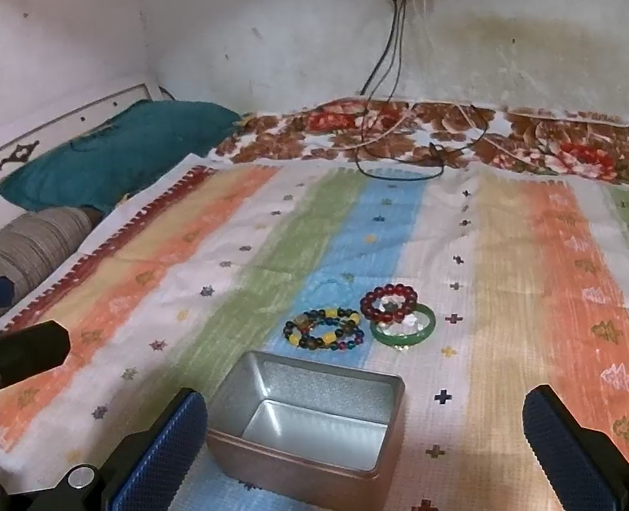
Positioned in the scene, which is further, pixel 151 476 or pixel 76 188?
pixel 76 188

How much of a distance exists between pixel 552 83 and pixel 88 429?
119.2 cm

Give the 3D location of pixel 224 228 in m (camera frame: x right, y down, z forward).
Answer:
(-0.160, -0.049, 0.698)

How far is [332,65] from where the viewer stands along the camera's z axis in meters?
1.08

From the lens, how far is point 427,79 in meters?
1.00

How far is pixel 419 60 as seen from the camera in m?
0.98

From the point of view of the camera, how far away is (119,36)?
1138 millimetres

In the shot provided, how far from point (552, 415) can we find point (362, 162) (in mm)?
838

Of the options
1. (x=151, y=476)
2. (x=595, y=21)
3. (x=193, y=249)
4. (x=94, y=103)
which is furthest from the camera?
(x=94, y=103)

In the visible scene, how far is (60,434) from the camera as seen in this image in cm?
33.3

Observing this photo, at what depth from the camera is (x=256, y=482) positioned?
277 millimetres

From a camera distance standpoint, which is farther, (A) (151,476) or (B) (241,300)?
(B) (241,300)

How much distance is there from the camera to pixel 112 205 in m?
0.81

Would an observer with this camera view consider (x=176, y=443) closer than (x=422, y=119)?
Yes

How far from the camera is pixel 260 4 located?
1050 millimetres

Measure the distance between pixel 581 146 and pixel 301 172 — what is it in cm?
66.8

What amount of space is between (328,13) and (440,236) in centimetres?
80.9

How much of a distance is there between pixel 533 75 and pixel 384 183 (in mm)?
563

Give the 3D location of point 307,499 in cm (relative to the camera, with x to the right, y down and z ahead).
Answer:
(-1.1, 18.1, 26.0)

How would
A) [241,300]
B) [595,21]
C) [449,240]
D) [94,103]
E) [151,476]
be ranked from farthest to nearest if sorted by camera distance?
1. [94,103]
2. [595,21]
3. [449,240]
4. [241,300]
5. [151,476]

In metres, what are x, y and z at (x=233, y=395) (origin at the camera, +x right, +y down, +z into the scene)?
(-0.071, 0.117, 0.320)

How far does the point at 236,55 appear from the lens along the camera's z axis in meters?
1.16

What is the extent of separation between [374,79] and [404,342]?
883 millimetres
